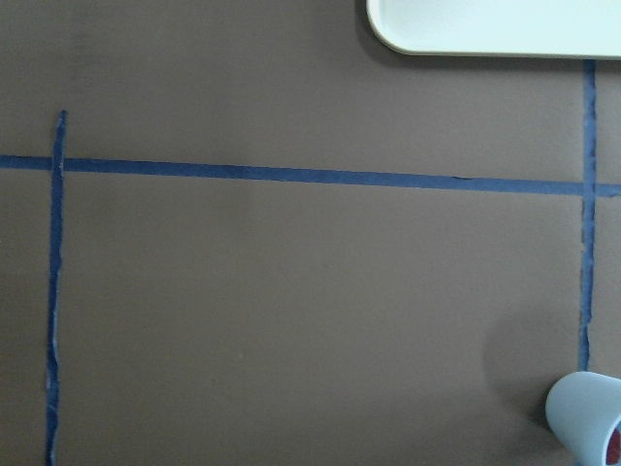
How far away does pixel 48,449 sit from the point where this was shot (cm)? No need to be exact. Number only.
33
What distance is pixel 396,184 from the camera at (cm)? No need to be exact. Number only.
34
What distance is pixel 447,131 from the camera at (cm)? No need to be exact. Number only.
34
